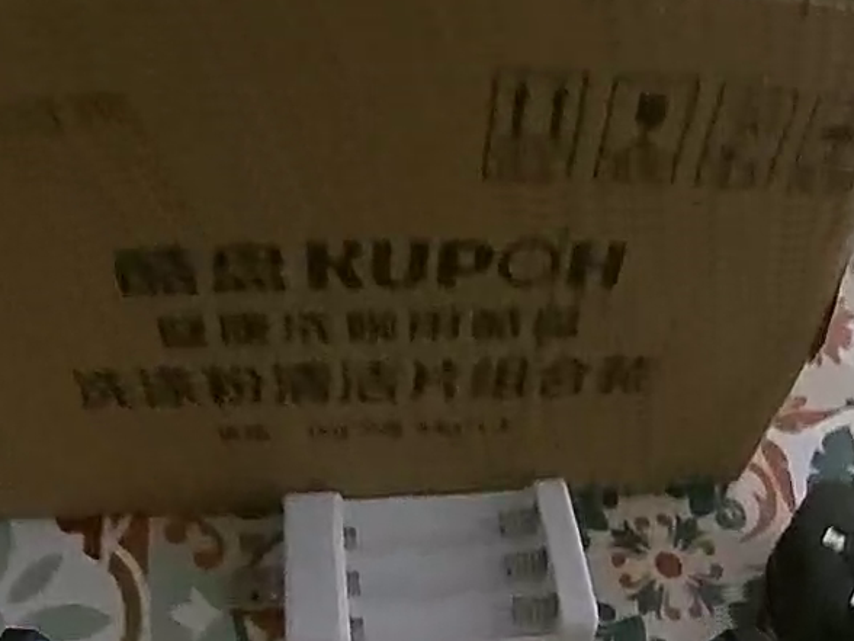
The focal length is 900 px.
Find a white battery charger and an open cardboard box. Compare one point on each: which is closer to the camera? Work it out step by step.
White battery charger: pixel (437, 586), depth: about 21.9 cm
Open cardboard box: pixel (347, 227), depth: about 16.9 cm
Depths: 16.9 < 21.9
Answer: open cardboard box
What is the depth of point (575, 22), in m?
0.139
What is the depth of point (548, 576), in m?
0.218
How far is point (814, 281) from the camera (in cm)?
18.7
